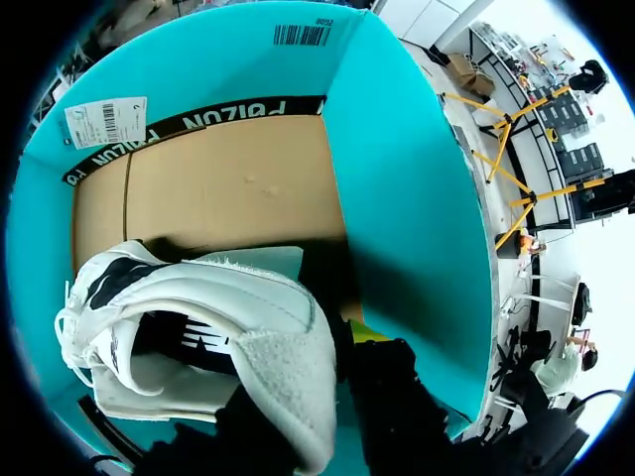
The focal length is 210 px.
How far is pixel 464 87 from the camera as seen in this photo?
1.49 metres

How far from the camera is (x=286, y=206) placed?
0.20 metres

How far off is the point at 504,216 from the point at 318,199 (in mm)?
2040

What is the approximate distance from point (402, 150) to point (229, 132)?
0.19m

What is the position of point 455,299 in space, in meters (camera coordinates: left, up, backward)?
(-0.061, -0.028, -0.087)

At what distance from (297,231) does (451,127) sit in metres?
0.16

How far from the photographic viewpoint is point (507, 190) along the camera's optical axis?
149.7cm

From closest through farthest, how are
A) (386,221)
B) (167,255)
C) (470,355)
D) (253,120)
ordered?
(470,355) < (386,221) < (167,255) < (253,120)

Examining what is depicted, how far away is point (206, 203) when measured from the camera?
0.18m

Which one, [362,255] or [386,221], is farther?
[362,255]

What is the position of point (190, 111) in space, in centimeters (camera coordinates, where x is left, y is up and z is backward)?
(14.2, 13.3, -14.0)

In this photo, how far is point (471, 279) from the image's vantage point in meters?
0.08

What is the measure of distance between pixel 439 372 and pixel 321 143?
9.28 inches

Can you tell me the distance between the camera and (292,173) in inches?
7.93

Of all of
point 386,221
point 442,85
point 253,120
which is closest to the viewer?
point 386,221

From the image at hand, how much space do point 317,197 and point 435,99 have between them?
152 mm

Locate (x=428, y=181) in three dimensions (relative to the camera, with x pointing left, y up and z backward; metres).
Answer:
(-0.047, 0.031, -0.092)

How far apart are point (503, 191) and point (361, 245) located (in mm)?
2140

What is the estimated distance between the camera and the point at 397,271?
0.14 m

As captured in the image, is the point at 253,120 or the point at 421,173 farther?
the point at 253,120

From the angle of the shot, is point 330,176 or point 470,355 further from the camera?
point 330,176

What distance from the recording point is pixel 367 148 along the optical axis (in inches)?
5.52

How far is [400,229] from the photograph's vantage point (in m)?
0.12
